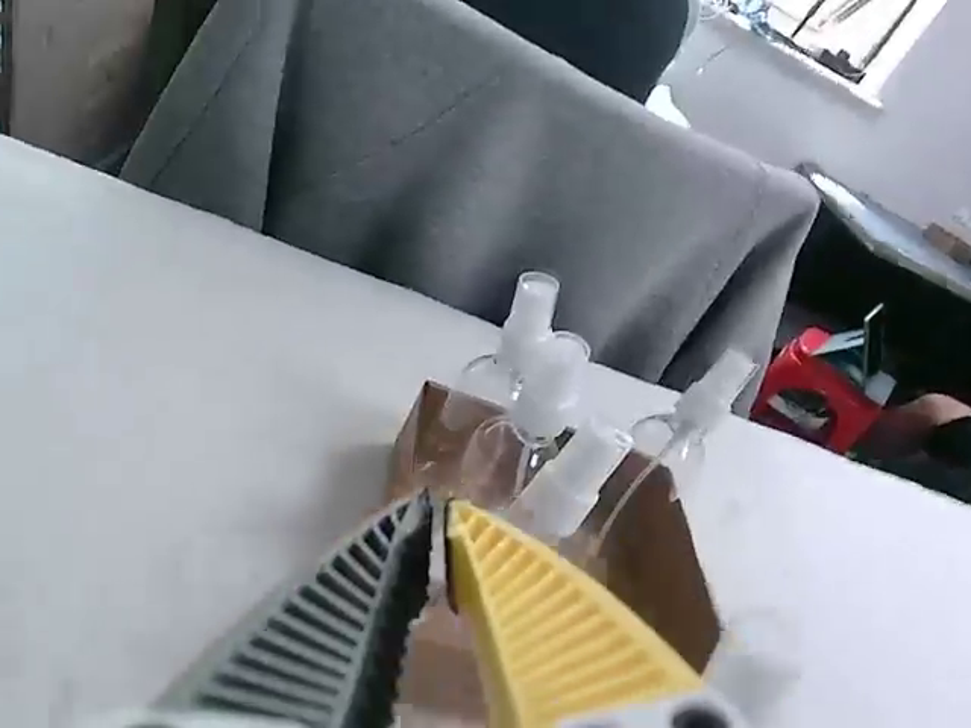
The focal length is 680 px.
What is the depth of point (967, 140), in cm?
194.6
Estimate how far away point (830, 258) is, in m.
1.844
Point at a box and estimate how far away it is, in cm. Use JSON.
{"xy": [653, 569], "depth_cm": 38.0}
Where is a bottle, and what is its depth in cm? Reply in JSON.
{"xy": [562, 496], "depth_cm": 23.1}
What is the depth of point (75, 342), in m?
0.361
